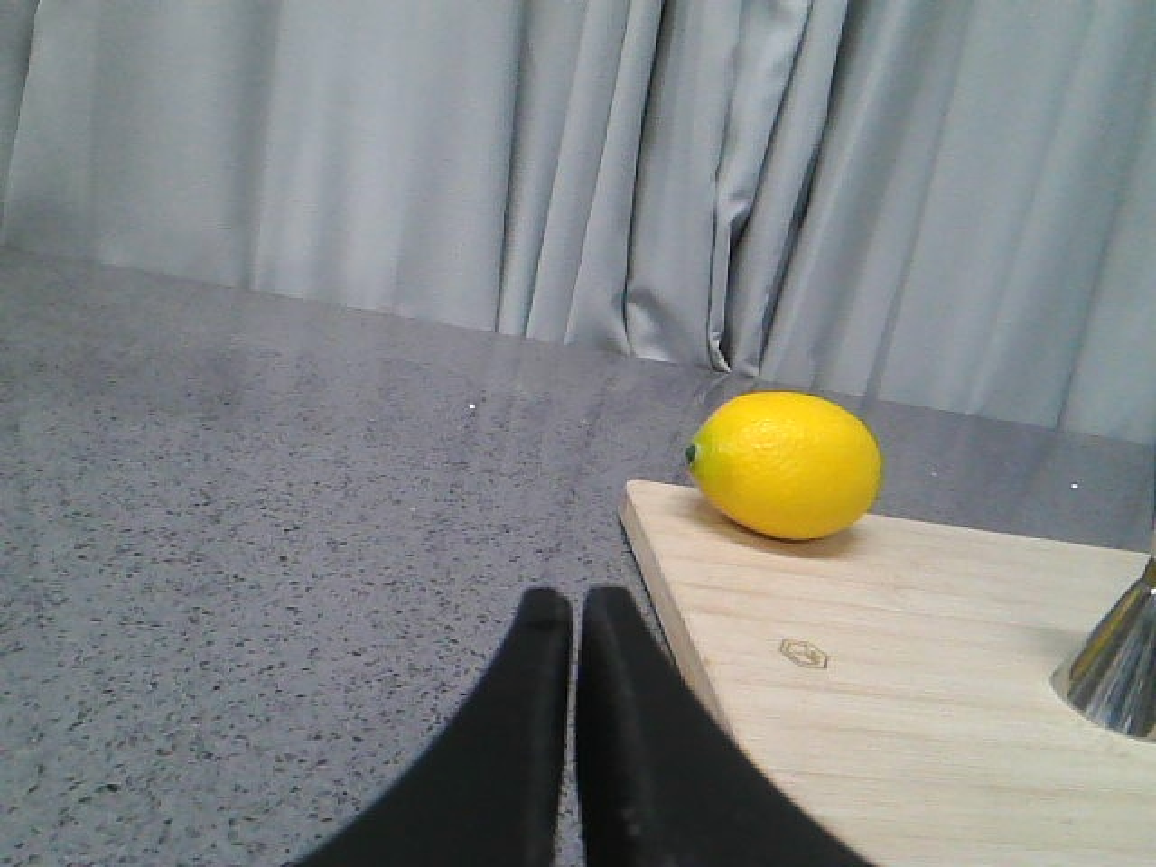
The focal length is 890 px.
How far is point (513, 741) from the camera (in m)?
0.078
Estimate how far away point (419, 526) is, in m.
0.383
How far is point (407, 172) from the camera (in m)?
0.696
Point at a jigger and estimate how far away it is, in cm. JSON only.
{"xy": [1106, 681], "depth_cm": 31.0}
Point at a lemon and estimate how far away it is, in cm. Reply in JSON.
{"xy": [784, 461], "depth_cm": 36.8}
